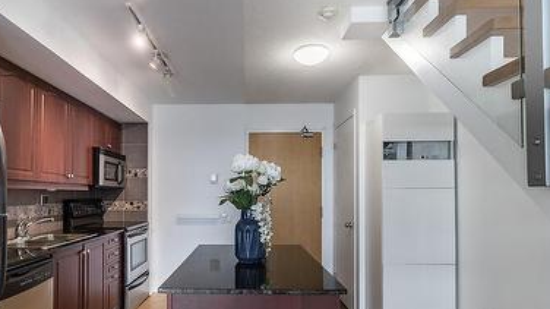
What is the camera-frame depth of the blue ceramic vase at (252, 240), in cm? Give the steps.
Opposite edges: (247, 209), (251, 264)
Physical size parallel to the image plane ≈ 29.0 cm
Apparent size = √((251 − 247)² + (264 − 209)²) = 55 px
Focal length ≈ 390 px
Distance from the camera = focal length × physical size / apparent size = 390 × 29.0 / 55 = 205.6 cm
